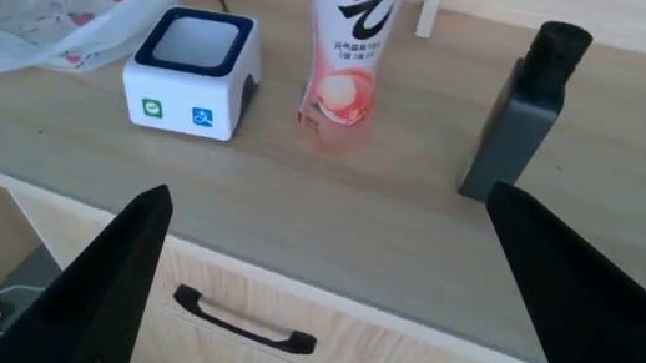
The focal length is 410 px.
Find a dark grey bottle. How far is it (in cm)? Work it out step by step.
Pixel: (524, 111)
Edge pixels: (480, 201), (569, 24)
Size in pixels = √((569 - 480)² + (201 - 24)²) = 198 px
True size ≈ 13.8 cm
Distance from the camera = focal length × true size / size in pixels = 410 × 13.8 / 198 = 28.6 cm
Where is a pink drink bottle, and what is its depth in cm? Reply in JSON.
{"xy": [351, 58], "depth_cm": 29.5}
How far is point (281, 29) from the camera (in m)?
0.506
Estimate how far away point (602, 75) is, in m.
0.485
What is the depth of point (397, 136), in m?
0.391
